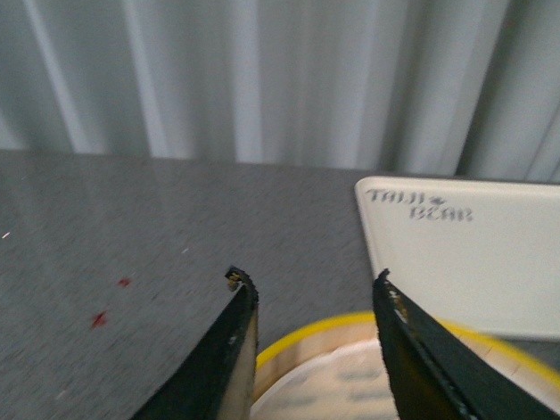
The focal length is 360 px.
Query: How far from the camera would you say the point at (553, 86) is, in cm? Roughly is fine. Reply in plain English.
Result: Close to 47 cm.
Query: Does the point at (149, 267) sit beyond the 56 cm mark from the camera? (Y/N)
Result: N
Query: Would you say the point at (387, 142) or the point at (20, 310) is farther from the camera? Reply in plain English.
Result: That's the point at (387, 142).
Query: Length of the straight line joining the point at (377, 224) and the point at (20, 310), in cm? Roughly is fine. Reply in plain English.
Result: ~37 cm
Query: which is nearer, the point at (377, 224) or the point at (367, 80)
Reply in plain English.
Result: Should be the point at (377, 224).
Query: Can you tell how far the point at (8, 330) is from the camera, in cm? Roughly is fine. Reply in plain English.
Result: It's about 28 cm away.
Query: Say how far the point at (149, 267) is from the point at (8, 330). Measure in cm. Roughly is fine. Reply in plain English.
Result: Straight line: 12 cm.
